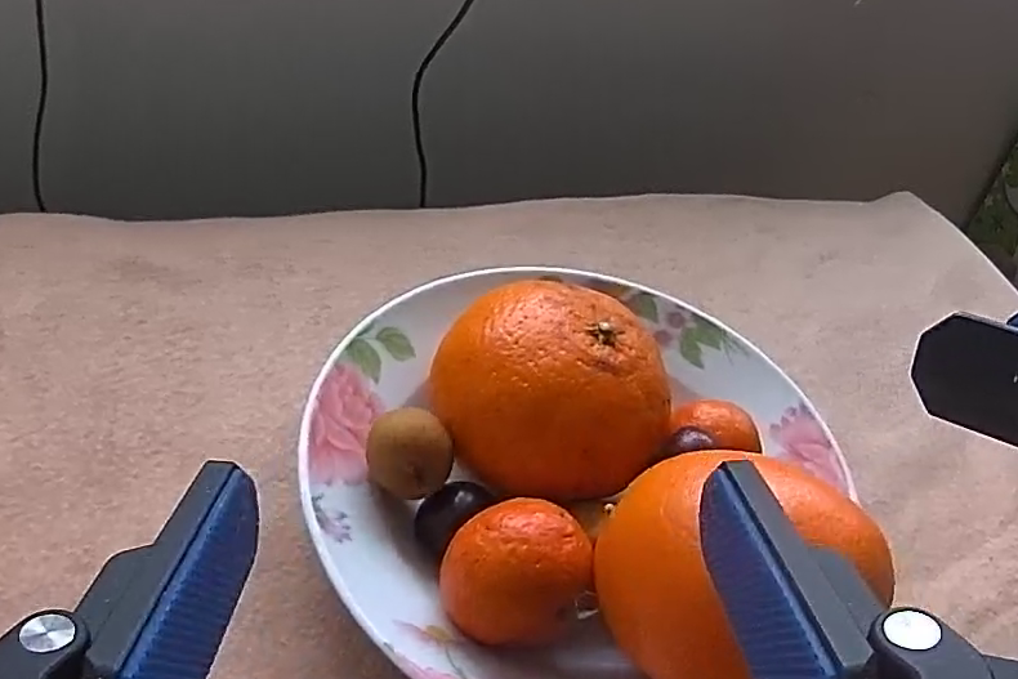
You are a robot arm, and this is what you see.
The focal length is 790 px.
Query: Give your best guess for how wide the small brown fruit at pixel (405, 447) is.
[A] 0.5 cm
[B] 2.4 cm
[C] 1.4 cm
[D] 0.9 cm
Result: [B]
